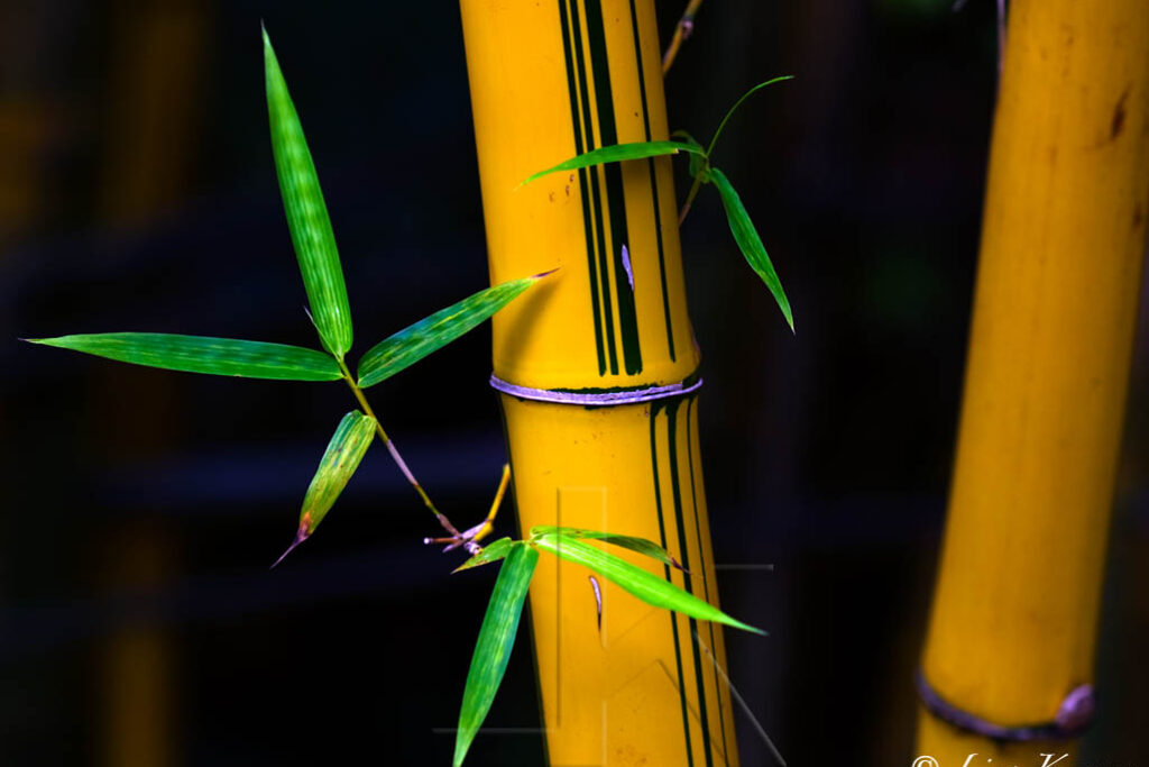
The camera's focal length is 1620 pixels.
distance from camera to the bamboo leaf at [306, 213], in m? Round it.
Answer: Somewhere near 0.57 m.
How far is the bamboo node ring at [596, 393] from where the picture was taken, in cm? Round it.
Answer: It's roughly 58 cm from the lens.
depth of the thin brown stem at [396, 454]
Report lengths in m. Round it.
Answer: Approximately 0.60 m.
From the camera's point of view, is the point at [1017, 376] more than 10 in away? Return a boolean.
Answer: true
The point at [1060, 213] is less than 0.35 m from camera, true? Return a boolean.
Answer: false
